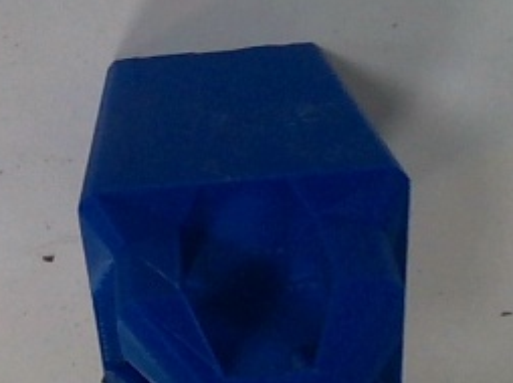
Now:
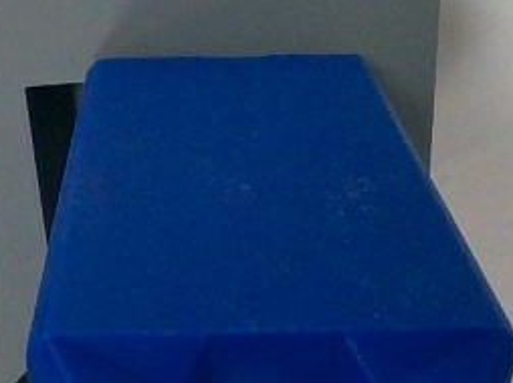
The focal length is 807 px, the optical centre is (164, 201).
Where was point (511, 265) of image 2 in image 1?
out of view
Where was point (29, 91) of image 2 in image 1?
moved
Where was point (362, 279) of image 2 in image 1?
on the gripper
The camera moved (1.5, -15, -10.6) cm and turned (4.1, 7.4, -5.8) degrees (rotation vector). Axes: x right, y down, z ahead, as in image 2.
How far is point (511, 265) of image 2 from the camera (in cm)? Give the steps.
Same point in image 1: out of view, so can't triangulate
Depth: about 24.7 cm
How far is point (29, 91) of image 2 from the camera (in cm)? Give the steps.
Same point in image 1: it moved, so can't triangulate
Depth: about 13.3 cm
